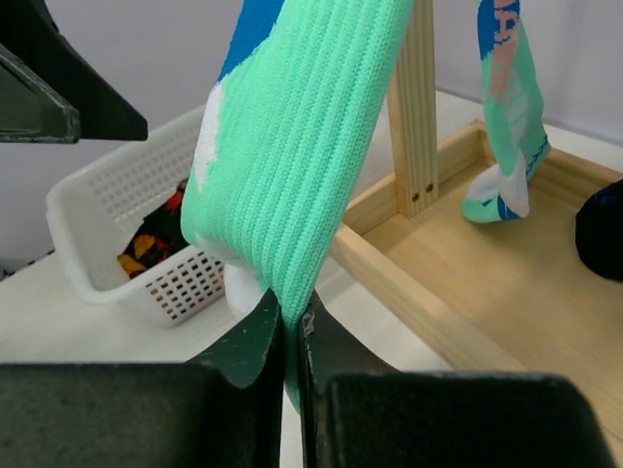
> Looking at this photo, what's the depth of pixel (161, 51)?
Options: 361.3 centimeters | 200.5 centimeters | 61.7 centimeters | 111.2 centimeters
61.7 centimeters
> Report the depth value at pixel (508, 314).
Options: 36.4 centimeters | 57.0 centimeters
36.4 centimeters
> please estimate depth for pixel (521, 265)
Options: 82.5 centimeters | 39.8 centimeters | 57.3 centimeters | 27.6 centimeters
39.8 centimeters
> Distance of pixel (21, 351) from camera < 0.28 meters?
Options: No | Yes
No
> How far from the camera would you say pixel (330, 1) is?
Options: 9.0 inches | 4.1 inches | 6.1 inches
4.1 inches
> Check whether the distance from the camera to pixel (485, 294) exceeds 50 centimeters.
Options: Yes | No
No
